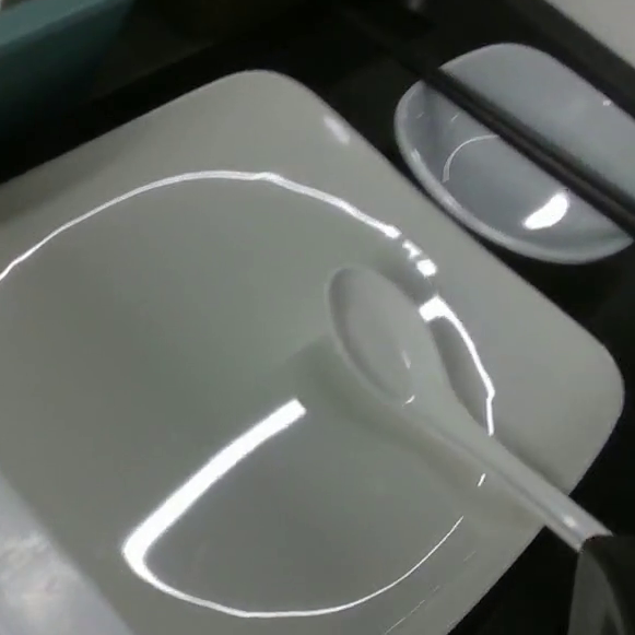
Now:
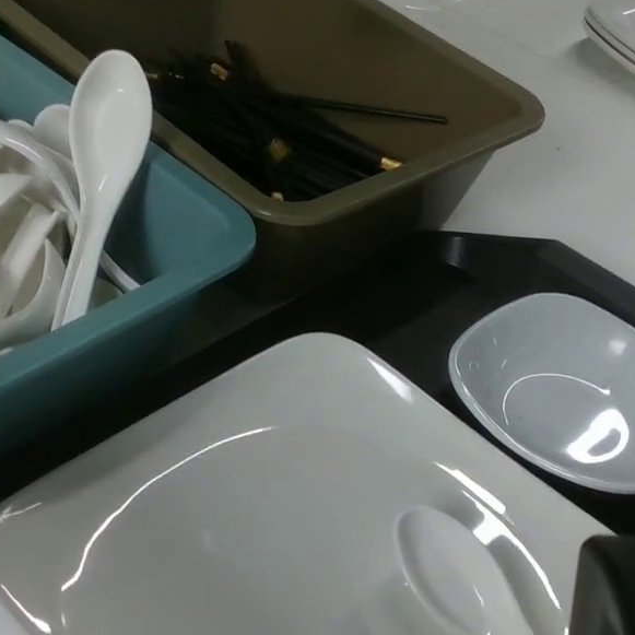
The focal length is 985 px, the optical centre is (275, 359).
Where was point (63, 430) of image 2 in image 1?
out of view
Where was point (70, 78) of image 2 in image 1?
out of view
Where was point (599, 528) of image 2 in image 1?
[538, 300]
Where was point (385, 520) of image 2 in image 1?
[317, 278]
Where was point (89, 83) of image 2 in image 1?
out of view
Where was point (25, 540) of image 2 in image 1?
out of view
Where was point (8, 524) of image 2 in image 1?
out of view
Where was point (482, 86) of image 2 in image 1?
out of view
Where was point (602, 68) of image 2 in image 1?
out of view
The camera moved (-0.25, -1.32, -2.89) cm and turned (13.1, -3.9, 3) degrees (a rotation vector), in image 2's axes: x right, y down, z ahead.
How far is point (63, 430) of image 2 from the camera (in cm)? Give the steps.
In image 1: out of view, so can't triangulate
Estimated depth ~ 46.1 cm
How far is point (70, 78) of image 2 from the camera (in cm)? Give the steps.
In image 1: out of view, so can't triangulate
Estimated depth ~ 54.3 cm
